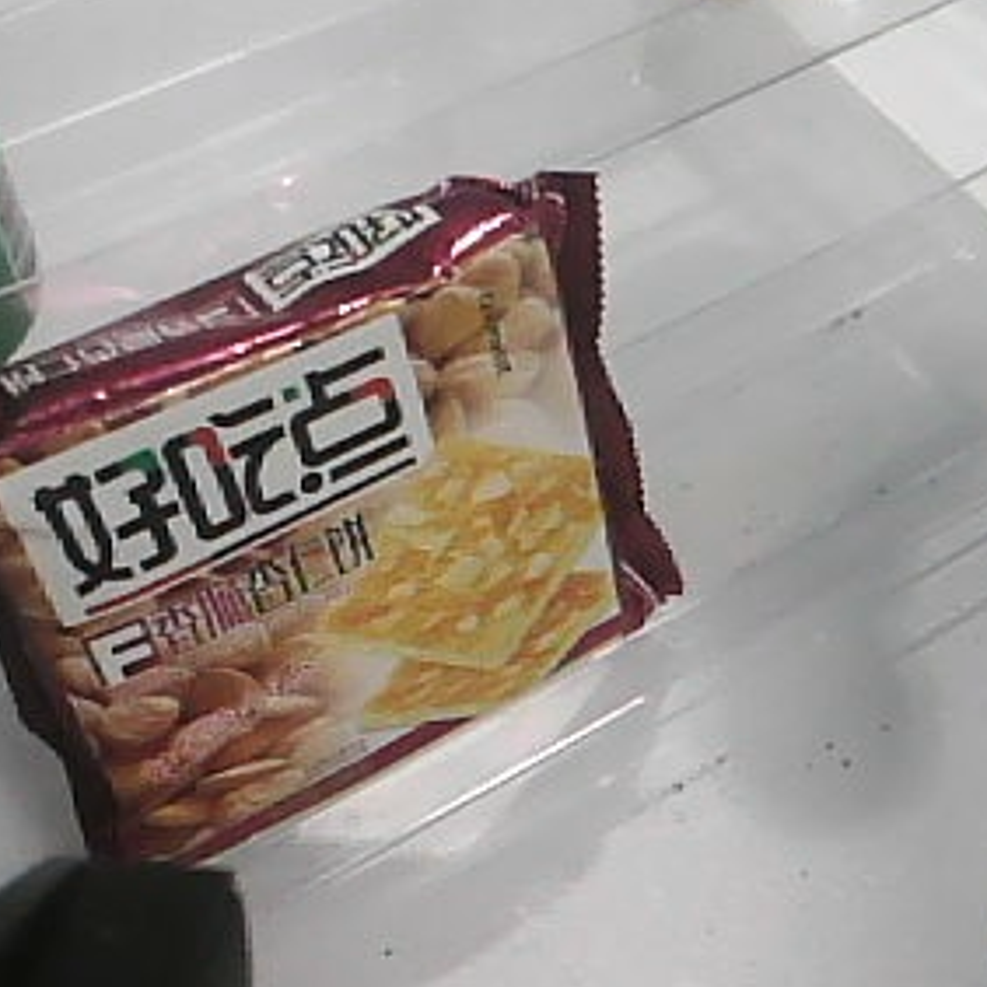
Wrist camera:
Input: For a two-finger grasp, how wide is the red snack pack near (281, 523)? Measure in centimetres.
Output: About 13.6 centimetres.
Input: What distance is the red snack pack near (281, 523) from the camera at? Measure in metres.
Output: About 0.338 metres.
